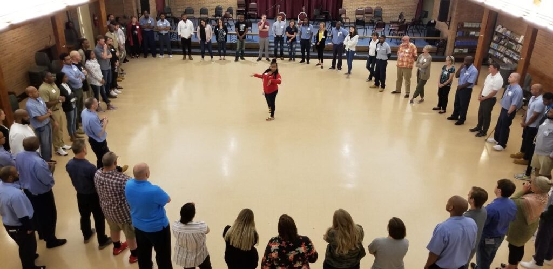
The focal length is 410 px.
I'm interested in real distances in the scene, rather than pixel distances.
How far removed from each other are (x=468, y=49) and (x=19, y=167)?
12655mm

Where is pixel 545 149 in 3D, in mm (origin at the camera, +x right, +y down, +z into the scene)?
(3671, 210, 5570)

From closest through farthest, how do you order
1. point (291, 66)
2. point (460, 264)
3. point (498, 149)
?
point (460, 264), point (498, 149), point (291, 66)

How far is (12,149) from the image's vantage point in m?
4.98

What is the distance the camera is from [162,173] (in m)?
6.07

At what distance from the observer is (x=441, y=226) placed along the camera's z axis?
334cm

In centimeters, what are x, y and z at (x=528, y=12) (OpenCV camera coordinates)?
(460, -223, 744)

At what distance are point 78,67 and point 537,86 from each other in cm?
750

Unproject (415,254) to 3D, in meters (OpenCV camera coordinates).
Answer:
(1.54, 1.33, 4.53)

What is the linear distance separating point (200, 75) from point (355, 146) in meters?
5.36

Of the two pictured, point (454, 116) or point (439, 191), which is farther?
point (454, 116)

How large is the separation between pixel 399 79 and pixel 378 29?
5.25 meters

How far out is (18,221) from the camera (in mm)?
3799

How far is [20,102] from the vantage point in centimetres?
898

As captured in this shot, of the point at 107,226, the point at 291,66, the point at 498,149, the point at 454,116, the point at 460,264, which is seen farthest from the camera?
the point at 291,66

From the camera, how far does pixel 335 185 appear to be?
5859 mm

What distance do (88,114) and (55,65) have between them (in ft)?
15.9

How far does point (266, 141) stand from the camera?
712 centimetres

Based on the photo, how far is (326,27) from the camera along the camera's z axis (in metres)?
15.4

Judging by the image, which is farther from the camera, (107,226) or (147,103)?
(147,103)

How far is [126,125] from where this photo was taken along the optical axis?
25.2 ft

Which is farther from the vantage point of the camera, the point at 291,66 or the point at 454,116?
the point at 291,66

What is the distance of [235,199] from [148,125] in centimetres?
308
